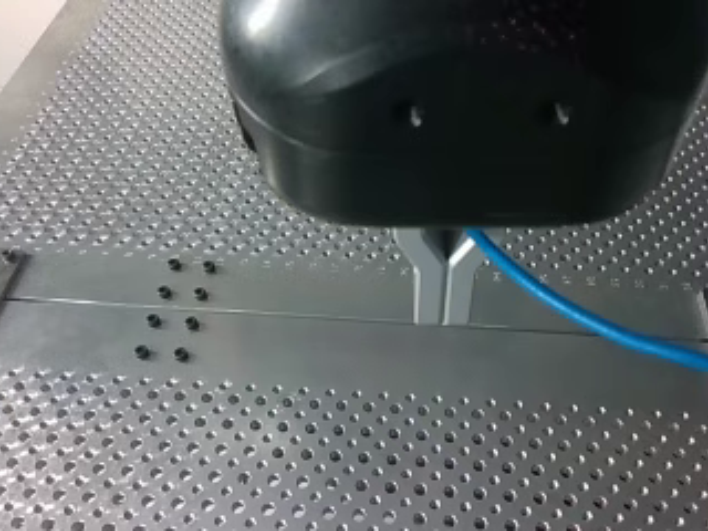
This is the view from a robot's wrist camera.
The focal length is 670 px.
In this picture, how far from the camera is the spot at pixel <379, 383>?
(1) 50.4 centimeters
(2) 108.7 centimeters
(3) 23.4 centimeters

(1) 50.4 centimeters

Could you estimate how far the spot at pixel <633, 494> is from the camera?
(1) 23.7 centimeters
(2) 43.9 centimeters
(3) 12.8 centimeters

(2) 43.9 centimeters

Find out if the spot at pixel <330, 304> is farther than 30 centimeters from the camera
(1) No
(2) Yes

(2) Yes

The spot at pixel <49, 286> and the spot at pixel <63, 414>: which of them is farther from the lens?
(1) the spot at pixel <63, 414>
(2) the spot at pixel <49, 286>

(2) the spot at pixel <49, 286>

